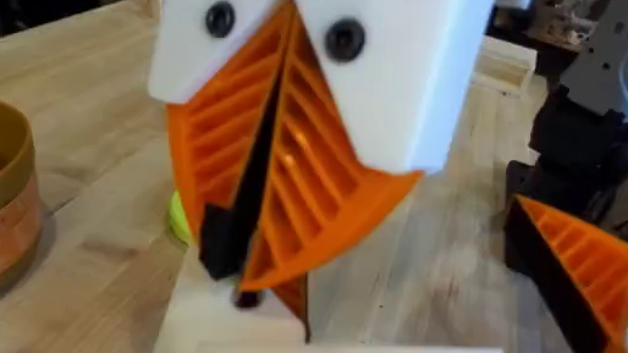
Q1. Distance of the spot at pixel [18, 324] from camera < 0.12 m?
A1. No.

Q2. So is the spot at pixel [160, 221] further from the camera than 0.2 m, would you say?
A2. Yes.

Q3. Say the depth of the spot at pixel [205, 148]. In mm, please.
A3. Approximately 137 mm.

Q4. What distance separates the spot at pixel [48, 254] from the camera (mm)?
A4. It's 337 mm away.

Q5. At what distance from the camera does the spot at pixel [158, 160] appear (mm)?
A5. Around 457 mm.

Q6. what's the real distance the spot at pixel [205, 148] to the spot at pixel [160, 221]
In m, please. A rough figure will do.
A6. Looks like 0.27 m.

